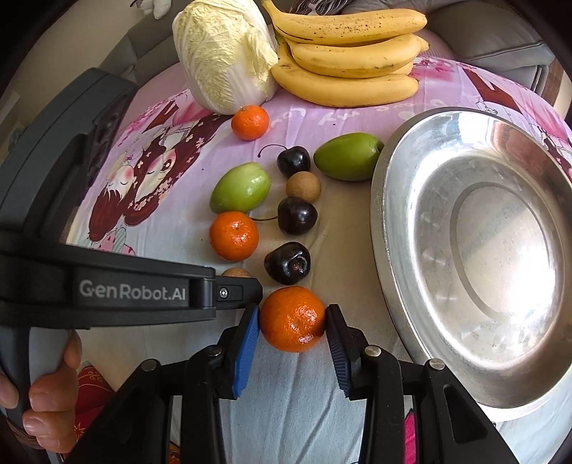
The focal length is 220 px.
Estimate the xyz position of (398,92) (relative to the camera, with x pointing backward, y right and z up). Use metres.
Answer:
(-0.172, 0.120, 0.176)

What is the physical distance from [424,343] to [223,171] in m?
0.224

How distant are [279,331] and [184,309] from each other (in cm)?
5.9

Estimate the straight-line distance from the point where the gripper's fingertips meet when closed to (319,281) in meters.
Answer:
0.028

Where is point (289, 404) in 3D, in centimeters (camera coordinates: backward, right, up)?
(-11.7, -0.1, -9.9)

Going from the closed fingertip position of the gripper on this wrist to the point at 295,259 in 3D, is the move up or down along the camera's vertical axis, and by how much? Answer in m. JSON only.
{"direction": "up", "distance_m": 0.032}

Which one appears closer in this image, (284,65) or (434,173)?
(434,173)

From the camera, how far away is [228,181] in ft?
0.525

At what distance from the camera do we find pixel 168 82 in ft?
1.877

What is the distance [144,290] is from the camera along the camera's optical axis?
0.049 m

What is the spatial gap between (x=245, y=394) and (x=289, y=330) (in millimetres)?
71

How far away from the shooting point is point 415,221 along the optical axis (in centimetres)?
13.4

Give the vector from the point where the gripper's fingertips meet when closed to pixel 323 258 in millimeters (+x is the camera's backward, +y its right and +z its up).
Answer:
(-19, 22, 32)

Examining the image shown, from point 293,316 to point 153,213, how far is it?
0.219 m

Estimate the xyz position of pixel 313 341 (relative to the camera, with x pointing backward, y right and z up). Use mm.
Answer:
(-110, 13, -48)

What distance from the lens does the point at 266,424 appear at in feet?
0.379

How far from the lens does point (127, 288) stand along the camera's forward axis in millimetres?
44

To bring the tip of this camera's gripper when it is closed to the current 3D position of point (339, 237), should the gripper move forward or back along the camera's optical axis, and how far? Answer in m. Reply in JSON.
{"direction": "forward", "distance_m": 0.021}

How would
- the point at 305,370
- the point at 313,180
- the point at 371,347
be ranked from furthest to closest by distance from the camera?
the point at 313,180 > the point at 305,370 > the point at 371,347

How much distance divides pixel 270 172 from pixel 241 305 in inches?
4.84

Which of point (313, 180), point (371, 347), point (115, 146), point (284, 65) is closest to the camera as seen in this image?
point (371, 347)

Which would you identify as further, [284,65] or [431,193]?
[284,65]

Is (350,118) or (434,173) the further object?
(350,118)

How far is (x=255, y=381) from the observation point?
13.0 cm

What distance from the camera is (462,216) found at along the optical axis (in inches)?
4.94

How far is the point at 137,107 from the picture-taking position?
0.611 m

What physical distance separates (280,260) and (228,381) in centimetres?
8.1
